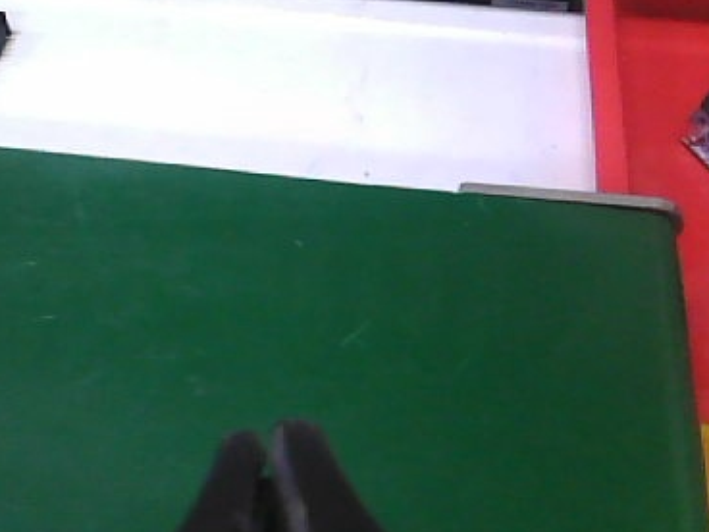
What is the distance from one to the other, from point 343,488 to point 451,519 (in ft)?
0.644

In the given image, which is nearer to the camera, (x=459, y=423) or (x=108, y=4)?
(x=459, y=423)

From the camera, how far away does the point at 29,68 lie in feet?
1.509

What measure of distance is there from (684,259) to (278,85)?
0.200 m

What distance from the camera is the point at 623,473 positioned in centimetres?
29.7

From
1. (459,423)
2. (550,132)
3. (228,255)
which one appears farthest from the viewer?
(550,132)

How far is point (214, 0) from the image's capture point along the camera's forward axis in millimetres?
490

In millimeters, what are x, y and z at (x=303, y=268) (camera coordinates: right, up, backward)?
(-18, -1, -327)

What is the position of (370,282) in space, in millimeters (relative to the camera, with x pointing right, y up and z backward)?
(5, -6, -326)

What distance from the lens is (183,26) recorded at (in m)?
0.479

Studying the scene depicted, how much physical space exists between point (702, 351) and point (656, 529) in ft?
0.407

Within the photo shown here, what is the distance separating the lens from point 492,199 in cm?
34.7

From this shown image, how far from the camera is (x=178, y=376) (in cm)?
30.3

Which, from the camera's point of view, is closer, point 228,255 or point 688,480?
point 688,480

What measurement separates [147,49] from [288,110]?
8.2 cm

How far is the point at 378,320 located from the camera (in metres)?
0.318

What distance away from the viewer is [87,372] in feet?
0.988

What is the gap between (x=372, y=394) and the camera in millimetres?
305

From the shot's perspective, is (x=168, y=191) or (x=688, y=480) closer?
(x=688, y=480)

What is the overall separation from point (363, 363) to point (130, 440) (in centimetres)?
7.8

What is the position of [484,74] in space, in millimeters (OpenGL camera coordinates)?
(63, 94, -471)

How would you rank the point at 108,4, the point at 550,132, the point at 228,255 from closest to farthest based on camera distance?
the point at 228,255 < the point at 550,132 < the point at 108,4

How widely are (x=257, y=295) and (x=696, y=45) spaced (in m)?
0.284
